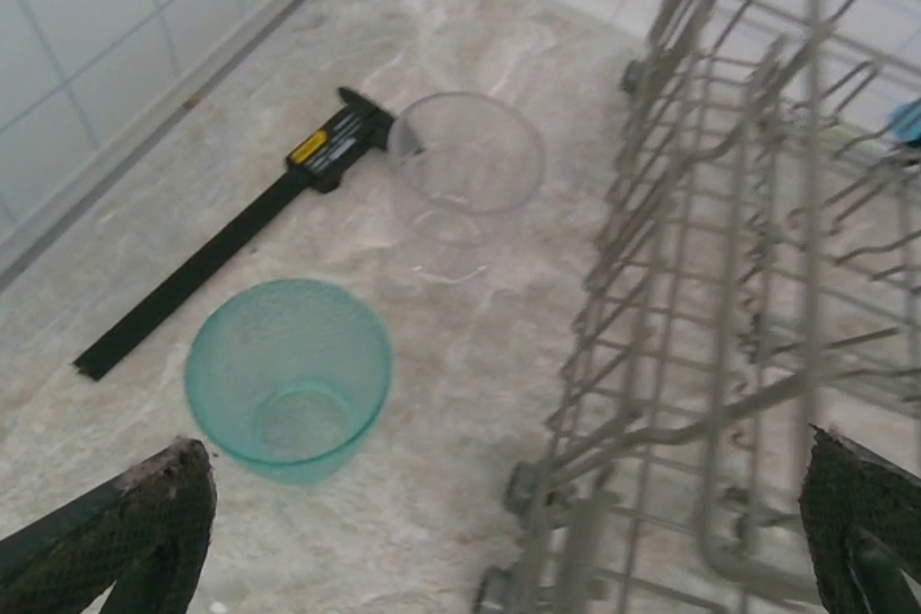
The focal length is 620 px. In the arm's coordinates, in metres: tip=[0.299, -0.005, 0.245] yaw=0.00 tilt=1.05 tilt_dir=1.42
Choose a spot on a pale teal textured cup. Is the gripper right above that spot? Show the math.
Pale teal textured cup: pixel (288, 378)
Where the gripper would land: (385, 581)
Error right in the picture ~ -0.060 m
Error up in the picture ~ 0.094 m
Picture right, in the arm's axes = (cos(yaw), sin(yaw)) = (cos(0.00), sin(0.00)) = (1.000, 0.000)
Picture up, in the arm's axes = (-sin(yaw), cos(yaw)) = (0.000, 1.000)
Move = error right * picture right + error up * picture up = -0.060 * (1.000, 0.000) + 0.094 * (0.000, 1.000) = (-0.060, 0.094) m
New position = tip + move = (0.299, -0.005) + (-0.060, 0.094) = (0.239, 0.089) m
Length of the move = sqrt((-0.060)**2 + 0.094**2) = 0.112 m
Lined up (within 0.02 m)? 0.112 >= 0.02, so no
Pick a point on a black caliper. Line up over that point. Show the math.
Black caliper: pixel (238, 232)
Where the gripper would land: (385, 581)
Error right in the picture ~ -0.104 m
Error up in the picture ~ 0.181 m
Picture right, in the arm's axes = (cos(yaw), sin(yaw)) = (cos(0.00), sin(0.00)) = (1.000, 0.000)
Picture up, in the arm's axes = (-sin(yaw), cos(yaw)) = (0.000, 1.000)
Move = error right * picture right + error up * picture up = -0.104 * (1.000, 0.000) + 0.181 * (0.000, 1.000) = (-0.104, 0.181) m
New position = tip + move = (0.299, -0.005) + (-0.104, 0.181) = (0.195, 0.176) m
Length of the move = sqrt((-0.104)**2 + 0.181**2) = 0.209 m
Lined up before moving (within 0.02 m)? 0.209 >= 0.02, so no
